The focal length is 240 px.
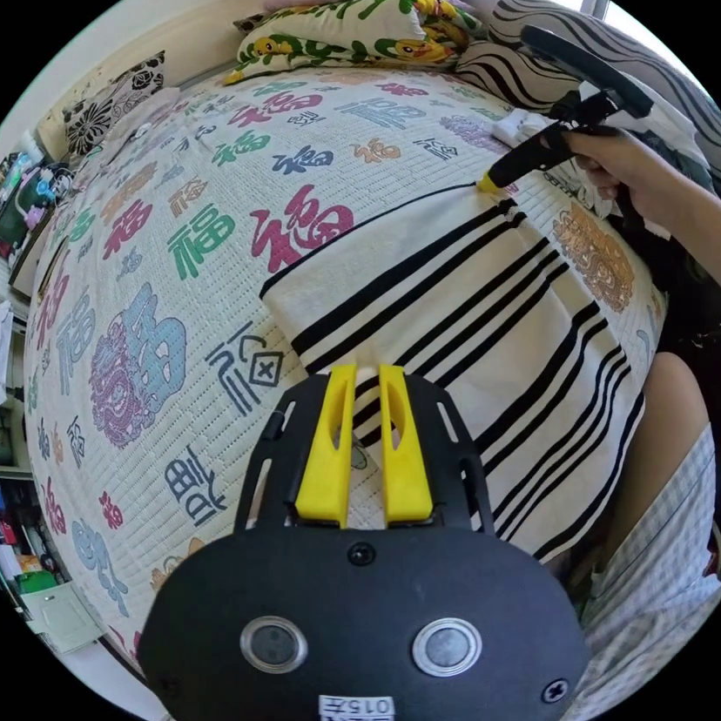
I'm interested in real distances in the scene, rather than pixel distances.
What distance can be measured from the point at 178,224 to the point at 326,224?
0.885ft

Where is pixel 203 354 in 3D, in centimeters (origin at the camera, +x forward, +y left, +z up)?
(24.8, 18.1, 0.7)

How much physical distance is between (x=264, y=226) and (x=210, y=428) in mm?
261

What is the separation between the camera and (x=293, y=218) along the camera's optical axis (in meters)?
0.286

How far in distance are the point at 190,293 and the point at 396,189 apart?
31.7 cm

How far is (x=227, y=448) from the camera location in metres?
0.226

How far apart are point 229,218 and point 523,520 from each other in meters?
0.531

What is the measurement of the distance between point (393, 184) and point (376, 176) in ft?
0.100

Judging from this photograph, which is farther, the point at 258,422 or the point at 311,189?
the point at 311,189

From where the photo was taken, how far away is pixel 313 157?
0.321 meters

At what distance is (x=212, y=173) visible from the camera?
325 mm

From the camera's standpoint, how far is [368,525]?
0.208 meters

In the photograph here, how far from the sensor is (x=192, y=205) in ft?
1.017

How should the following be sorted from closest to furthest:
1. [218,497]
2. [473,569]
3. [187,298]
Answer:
[473,569] < [218,497] < [187,298]

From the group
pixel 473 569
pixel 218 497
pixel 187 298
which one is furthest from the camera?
pixel 187 298

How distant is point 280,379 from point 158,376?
170mm

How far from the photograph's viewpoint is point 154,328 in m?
0.258

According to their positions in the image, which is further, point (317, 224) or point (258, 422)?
point (317, 224)

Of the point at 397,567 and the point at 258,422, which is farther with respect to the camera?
the point at 258,422

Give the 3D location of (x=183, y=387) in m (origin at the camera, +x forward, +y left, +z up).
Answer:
(0.240, 0.207, -0.031)

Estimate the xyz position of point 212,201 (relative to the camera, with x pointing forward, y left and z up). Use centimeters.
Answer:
(30.6, 24.4, 25.9)

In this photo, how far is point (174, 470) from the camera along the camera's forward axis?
221 mm

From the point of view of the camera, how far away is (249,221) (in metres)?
0.289
